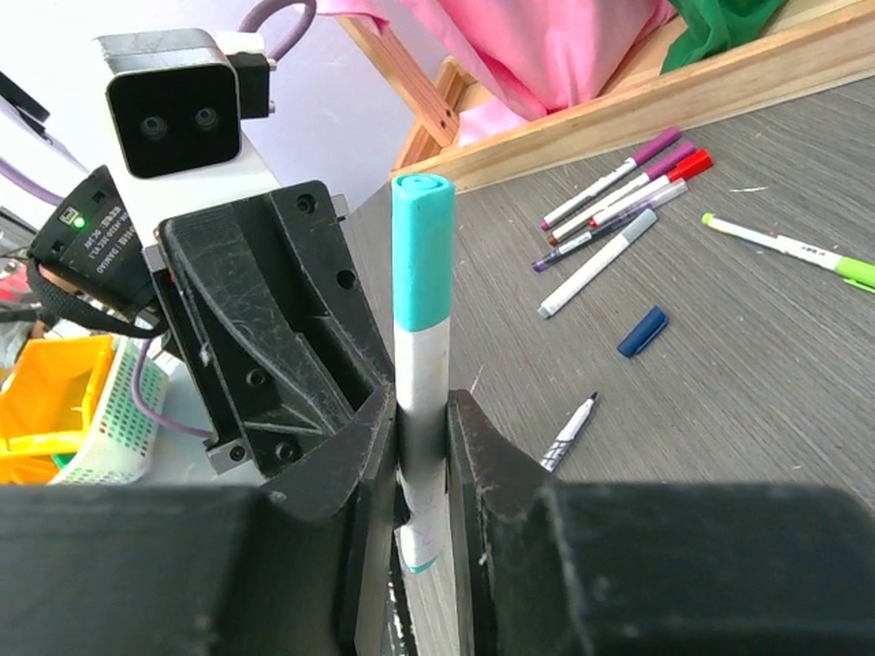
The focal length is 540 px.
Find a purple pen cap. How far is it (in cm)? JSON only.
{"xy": [648, 151], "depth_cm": 47.1}
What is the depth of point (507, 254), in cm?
53.1
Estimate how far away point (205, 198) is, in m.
0.195
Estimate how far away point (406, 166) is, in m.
0.668
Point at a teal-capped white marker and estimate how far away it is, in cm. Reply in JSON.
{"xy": [424, 198], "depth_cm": 9.9}
